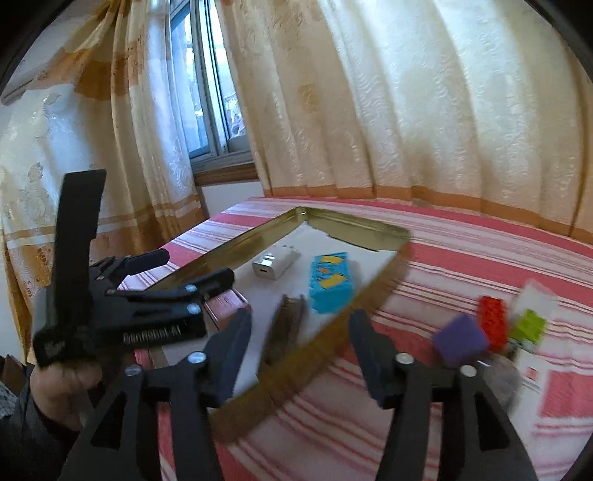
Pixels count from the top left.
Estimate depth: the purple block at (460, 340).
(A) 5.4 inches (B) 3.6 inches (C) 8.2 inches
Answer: A
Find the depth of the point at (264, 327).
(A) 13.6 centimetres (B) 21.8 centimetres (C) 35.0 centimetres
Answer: B
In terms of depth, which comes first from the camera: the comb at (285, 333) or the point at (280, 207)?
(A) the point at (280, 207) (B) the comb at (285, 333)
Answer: B
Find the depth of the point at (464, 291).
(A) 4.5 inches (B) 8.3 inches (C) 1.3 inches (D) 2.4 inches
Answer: B
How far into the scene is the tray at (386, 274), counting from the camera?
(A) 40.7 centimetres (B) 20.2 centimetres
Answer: B
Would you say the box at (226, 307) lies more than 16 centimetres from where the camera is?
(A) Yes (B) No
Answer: A
